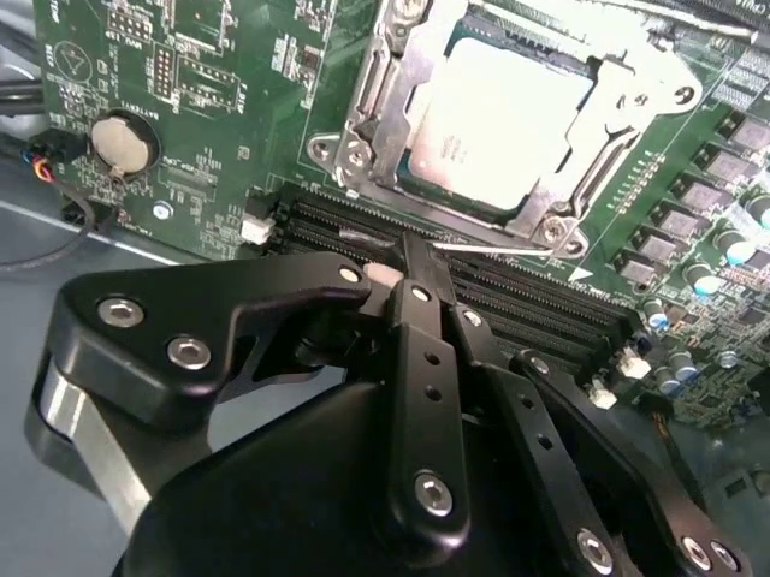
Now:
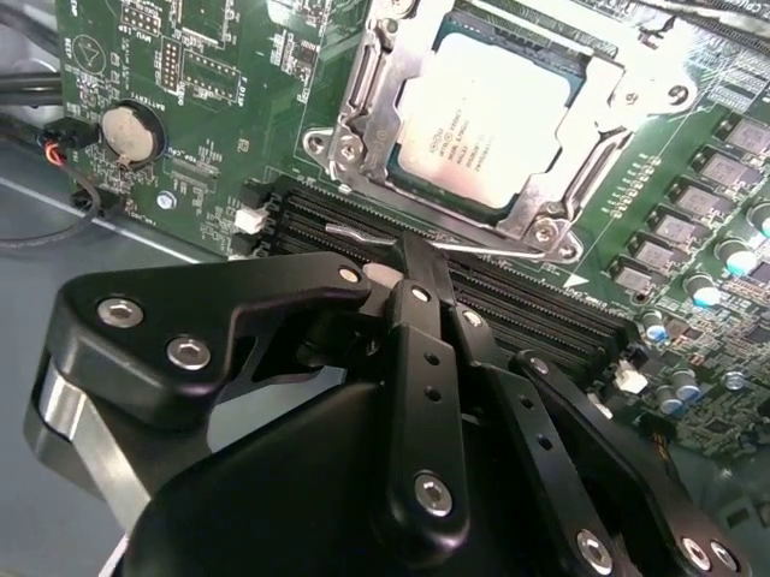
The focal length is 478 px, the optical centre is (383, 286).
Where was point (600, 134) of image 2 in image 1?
[609, 134]
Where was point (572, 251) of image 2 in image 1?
[577, 246]
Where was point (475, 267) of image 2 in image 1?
[483, 265]
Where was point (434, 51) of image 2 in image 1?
[446, 56]
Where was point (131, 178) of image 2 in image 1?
[124, 189]
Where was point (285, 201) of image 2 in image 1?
[292, 209]
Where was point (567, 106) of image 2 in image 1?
[578, 109]
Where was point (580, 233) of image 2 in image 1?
[586, 229]
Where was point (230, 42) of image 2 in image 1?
[228, 48]
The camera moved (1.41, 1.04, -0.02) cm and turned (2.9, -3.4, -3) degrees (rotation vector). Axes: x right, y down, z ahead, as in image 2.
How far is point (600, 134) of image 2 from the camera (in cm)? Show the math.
Same point in image 1: (609, 134)
Lens distortion: small
Corrected for the turn = (609, 134) rotated by (-2.9, 3.4, 3) degrees = (648, 169)
Disparity in x = 648 - 600 = 48 px
Pixels from centre = 648 - 383 = 265 px
Depth = (focal length * move right - pixels from centre * move ahead) / disparity = (478 * 1.41 - 265 * (-0.02)) / 48 = (673.98 - (-5.3)) / 48 = 679.28 / 48 = 14.2 cm
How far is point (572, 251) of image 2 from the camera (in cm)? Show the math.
Same point in image 1: (577, 246)
Lens distortion: small
Corrected for the turn = (577, 246) rotated by (-2.9, 3.4, 3) degrees = (612, 281)
Disparity in x = 612 - 572 = 40 px
Pixels from centre = 612 - 383 = 229 px
Depth = (focal length * move right - pixels from centre * move ahead) / disparity = (478 * 1.41 - 229 * (-0.02)) / 40 = (673.98 - (-4.58)) / 40 = 678.56 / 40 = 17.0 cm
